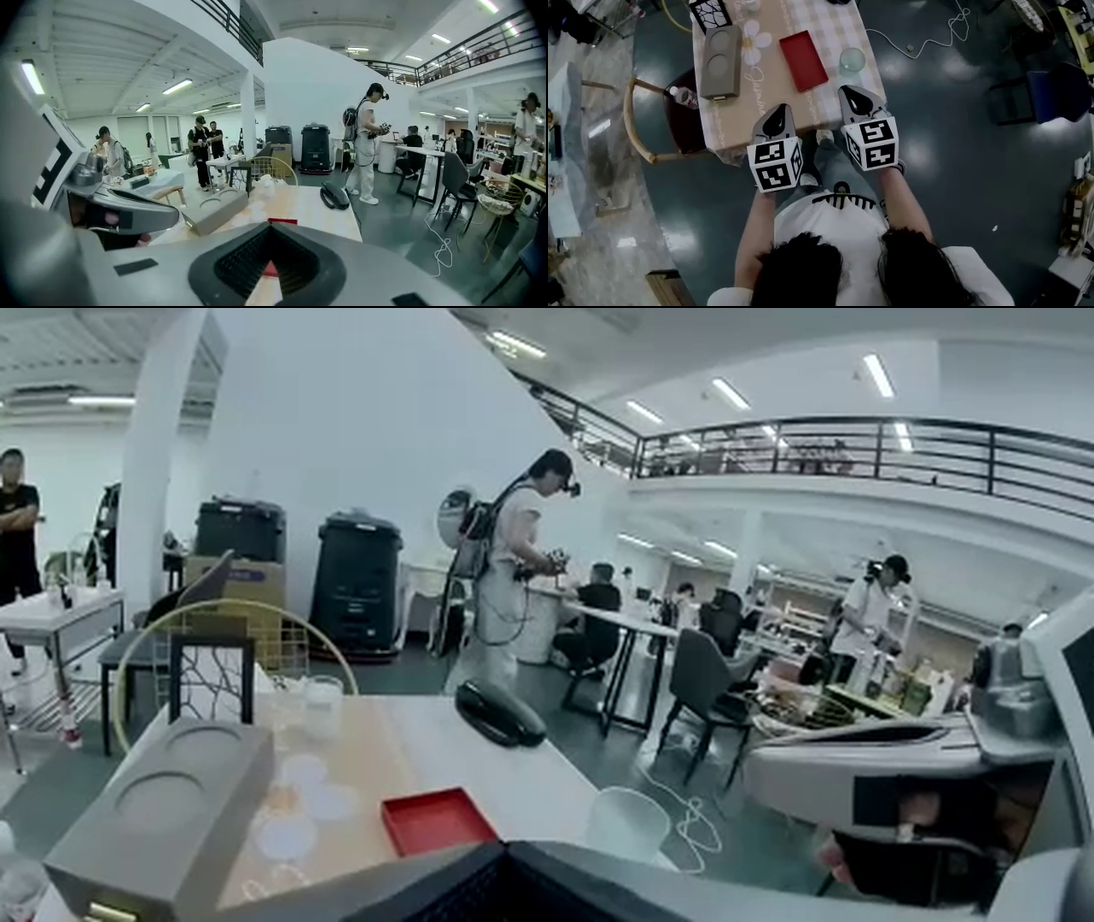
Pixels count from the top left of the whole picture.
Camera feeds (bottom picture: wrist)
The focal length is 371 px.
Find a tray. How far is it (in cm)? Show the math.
Location: (438, 821)
Opposite edges: (386, 831), (481, 812)
Apparent span = sqrt((481 - 386)^2 + (831 - 812)^2) = 97 px
Real span: about 10.7 cm
Distance = focal length * real span / apparent span = 371 * 10.7 / 97 = 40.9 cm
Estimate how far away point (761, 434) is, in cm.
385.7
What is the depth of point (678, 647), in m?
1.93
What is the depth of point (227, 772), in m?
0.29
